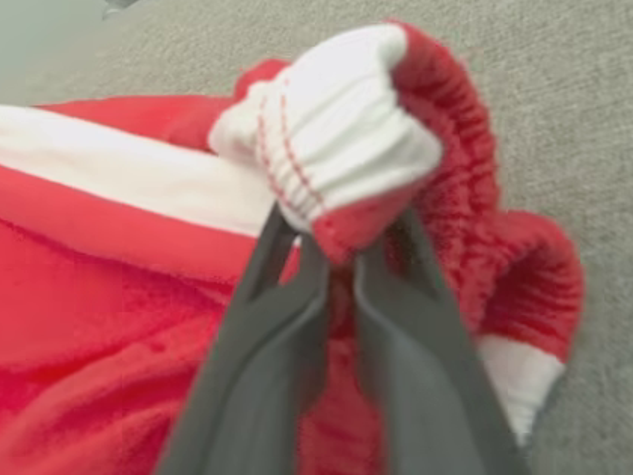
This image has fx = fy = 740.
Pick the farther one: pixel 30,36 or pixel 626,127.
Pixel 30,36.
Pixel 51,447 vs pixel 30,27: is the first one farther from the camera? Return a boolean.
false
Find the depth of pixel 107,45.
About 13.0 in from the camera.
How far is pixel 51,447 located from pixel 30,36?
I get 30.3 in.
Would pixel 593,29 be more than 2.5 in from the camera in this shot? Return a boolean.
true
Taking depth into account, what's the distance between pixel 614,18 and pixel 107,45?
Best guess: 9.7 in.
